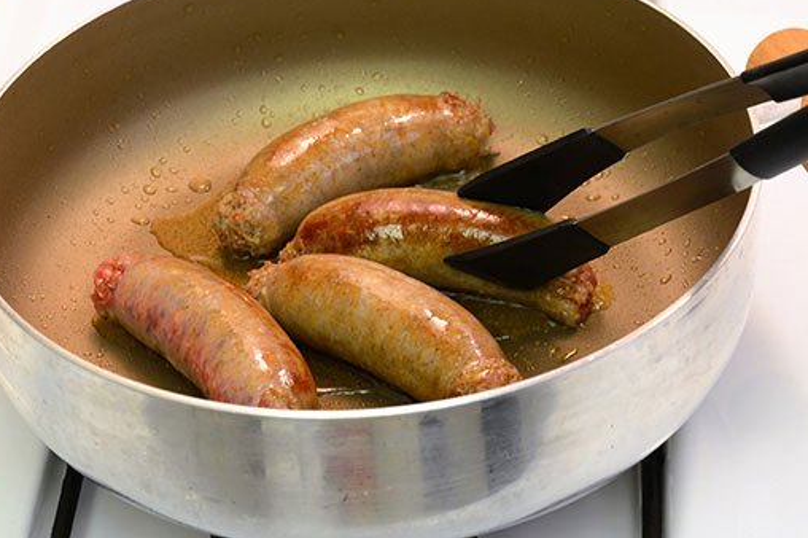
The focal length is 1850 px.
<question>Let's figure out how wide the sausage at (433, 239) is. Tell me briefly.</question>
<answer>About 3.2 cm across.</answer>
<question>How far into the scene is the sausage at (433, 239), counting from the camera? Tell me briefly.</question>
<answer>Around 65.1 cm.</answer>
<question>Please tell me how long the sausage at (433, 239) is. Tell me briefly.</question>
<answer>Best guess, 10.5 cm.</answer>
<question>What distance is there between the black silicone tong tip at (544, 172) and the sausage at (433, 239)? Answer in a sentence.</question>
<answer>They're about 4.6 cm apart.</answer>
